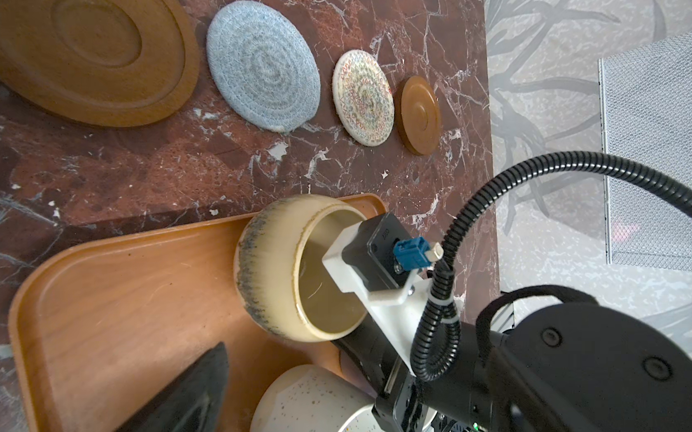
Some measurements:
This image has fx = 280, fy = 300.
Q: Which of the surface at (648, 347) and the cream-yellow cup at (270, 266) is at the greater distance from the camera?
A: the cream-yellow cup at (270, 266)
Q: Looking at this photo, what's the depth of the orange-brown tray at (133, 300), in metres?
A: 0.190 m
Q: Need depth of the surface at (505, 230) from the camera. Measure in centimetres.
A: 70.9 cm
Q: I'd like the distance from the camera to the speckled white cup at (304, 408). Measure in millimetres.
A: 210 mm
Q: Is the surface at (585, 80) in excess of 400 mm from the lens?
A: yes
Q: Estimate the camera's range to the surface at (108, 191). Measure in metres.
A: 0.183 m
